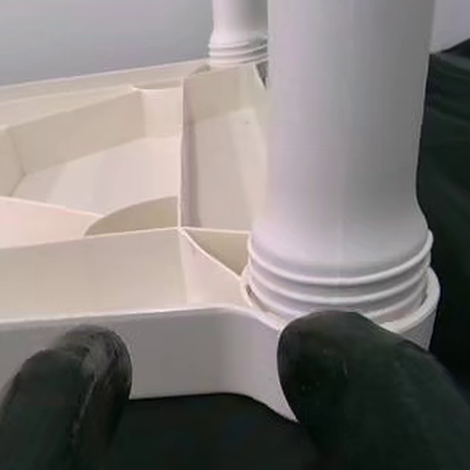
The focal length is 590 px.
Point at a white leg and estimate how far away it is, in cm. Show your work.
Location: (340, 240)
Endpoints: (271, 122), (419, 130)
Span in pixels = √((419 − 271)² + (130 − 122)²) = 148 px
Actual span ≈ 3.1 cm
Distance from the camera = focal length × actual span / span in pixels = 590 × 3.1 / 148 = 12.4 cm
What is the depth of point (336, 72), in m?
0.117
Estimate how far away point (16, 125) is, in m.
0.337
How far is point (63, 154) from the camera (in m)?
0.350
